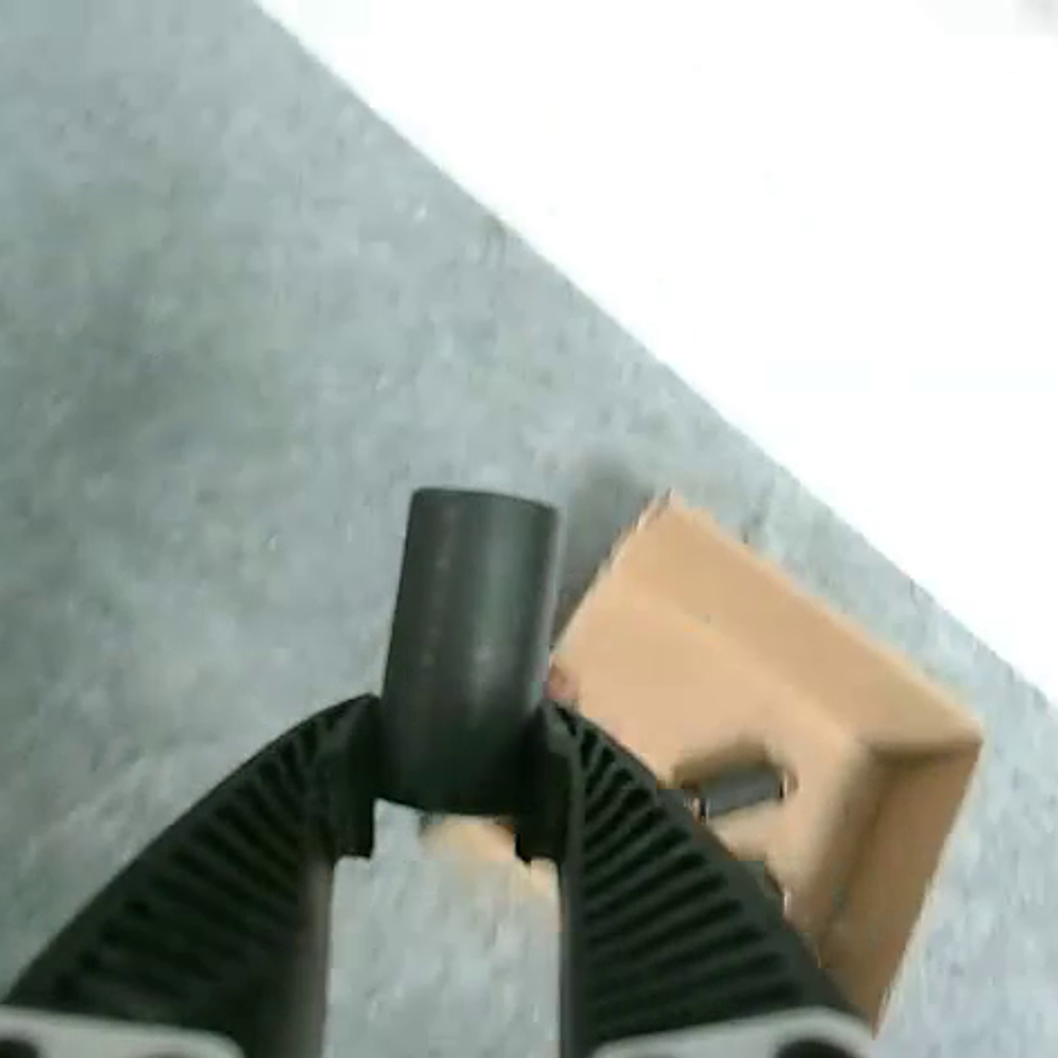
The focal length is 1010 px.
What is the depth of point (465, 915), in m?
0.350
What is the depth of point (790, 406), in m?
0.464
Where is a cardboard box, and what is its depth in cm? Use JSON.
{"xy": [693, 651], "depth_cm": 42.2}
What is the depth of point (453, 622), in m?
0.123
